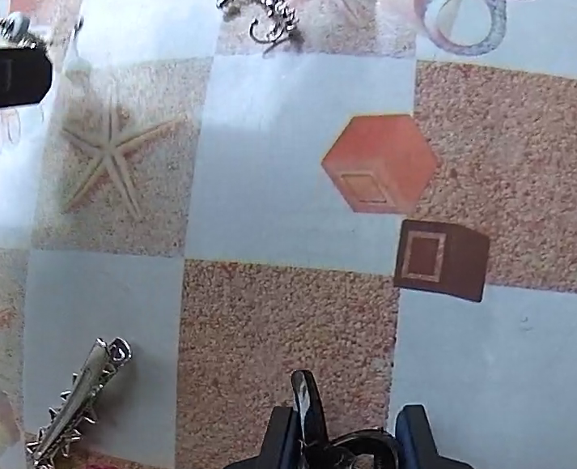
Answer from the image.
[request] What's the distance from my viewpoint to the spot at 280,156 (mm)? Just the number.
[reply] 130
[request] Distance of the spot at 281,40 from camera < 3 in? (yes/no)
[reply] no
